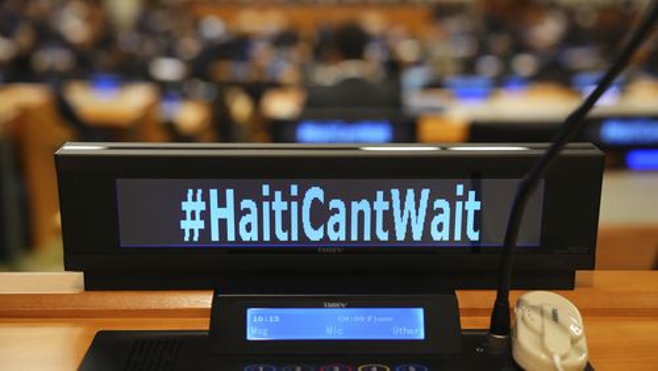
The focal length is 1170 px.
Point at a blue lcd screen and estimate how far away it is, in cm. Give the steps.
Position in the image: (334, 324)
Opposite edges: (246, 324), (424, 324)
Apparent size = 424 − 246 = 178 px
True size ≈ 10.1 cm
Distance from the camera = focal length × true size ÷ apparent size = 1170 × 10.1 ÷ 178 = 66.4 cm
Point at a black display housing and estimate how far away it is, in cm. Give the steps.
Position in the image: (320, 266)
Opposite edges: (63, 215), (596, 219)
Apparent size = √((596 − 63)² + (219 − 215)²) = 533 px
True size ≈ 31.1 cm
Distance from the camera = focal length × true size ÷ apparent size = 1170 × 31.1 ÷ 533 = 68.3 cm
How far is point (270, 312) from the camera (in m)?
0.669
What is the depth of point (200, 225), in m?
0.681
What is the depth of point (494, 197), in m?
0.676
